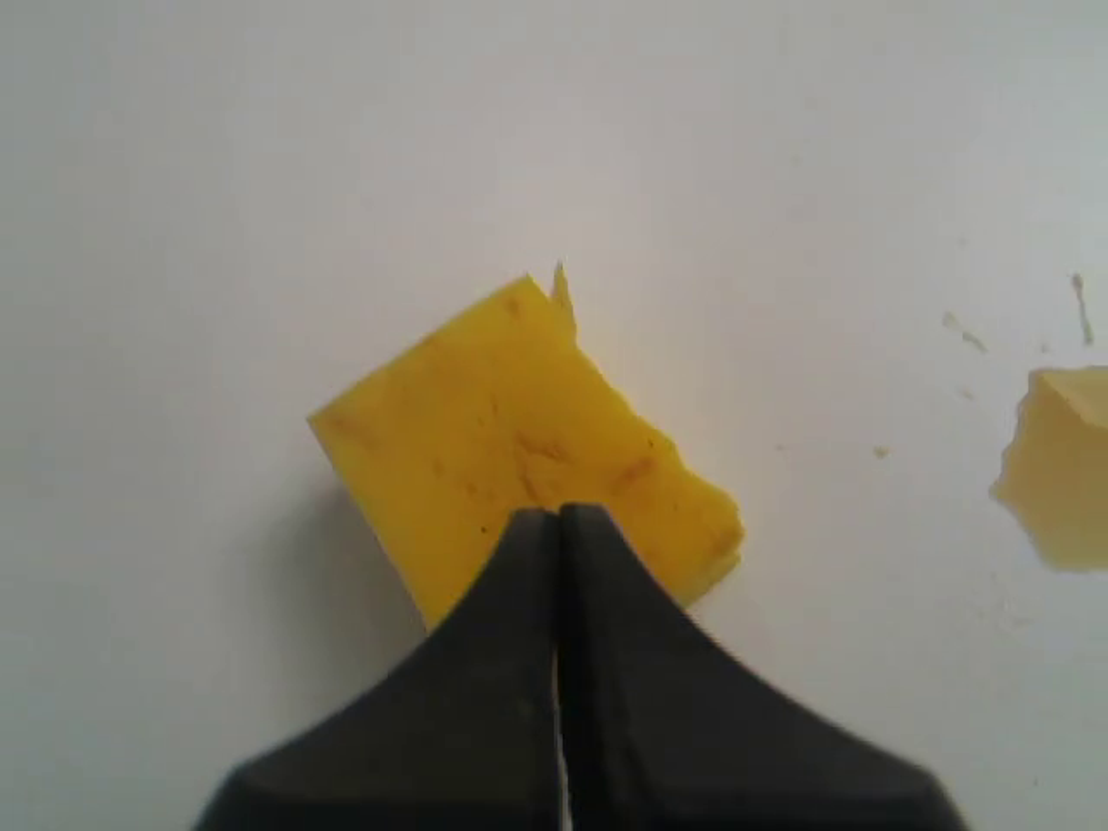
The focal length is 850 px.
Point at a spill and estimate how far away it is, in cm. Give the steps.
Location: (1062, 468)
Endpoints: (1049, 367), (1049, 565)
Apparent size = 565 - 367 = 198 px
True size ≈ 7.4 cm
Distance = focal length × true size / apparent size = 850 × 7.4 / 198 = 31.8 cm
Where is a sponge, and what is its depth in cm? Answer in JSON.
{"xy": [502, 433], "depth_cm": 28.4}
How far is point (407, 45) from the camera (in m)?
0.440
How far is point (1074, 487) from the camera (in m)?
0.307
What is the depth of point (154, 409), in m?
0.387
